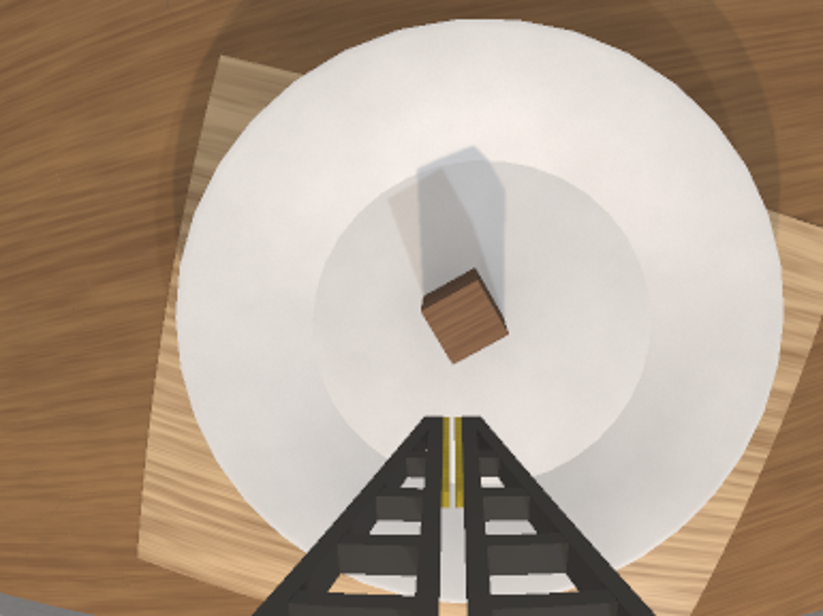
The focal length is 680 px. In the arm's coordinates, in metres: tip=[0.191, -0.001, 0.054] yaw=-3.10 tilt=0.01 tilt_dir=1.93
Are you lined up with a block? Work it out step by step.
Block: at (464, 315)
Where the gripper would land: (451, 331)
Gap right in the picture ≈ 0.004 m
Gap up in the picture ≈ 0.006 m
Picture right, in the arm's axes = (cos(yaw), sin(yaw)) = (cos(-3.10), sin(-3.10)) = (-0.999, -0.042)
Picture up, in the arm's axes = (-sin(yaw), cos(yaw)) = (0.042, -0.999)
Move = gap right × picture right + gap up × picture up = 0.004 × (-0.999, -0.042) + 0.006 × (0.042, -0.999) = (-0.004, -0.006) m
Goal = tip + move = (0.191, -0.001) + (-0.004, -0.006) = (0.187, -0.007) m
Length of the move = √((-0.004)² + (-0.006)²) = 0.007 m
Lined up (within 0.02 m)? 0.007 < 0.02, so yes
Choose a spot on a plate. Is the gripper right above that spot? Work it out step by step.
Plate: at (563, 249)
Where the gripper would land: (451, 331)
Gap right in the picture ≈ 0.040 m
Gap up in the picture ≈ 0.023 m
Picture right, in the arm's axes = (cos(yaw), sin(yaw)) = (cos(-3.10), sin(-3.10)) = (-0.999, -0.042)
Picture up, in the arm's axes = (-sin(yaw), cos(yaw)) = (0.042, -0.999)
Move = gap right × picture right + gap up × picture up = 0.040 × (-0.999, -0.042) + 0.023 × (0.042, -0.999) = (-0.039, -0.025) m
Goal = tip + move = (0.191, -0.001) + (-0.039, -0.025) = (0.152, -0.026) m
Length of the move = √((-0.039)² + (-0.025)²) = 0.046 m
Lined up (within 0.02 m)? 0.046 ≥ 0.02, so no
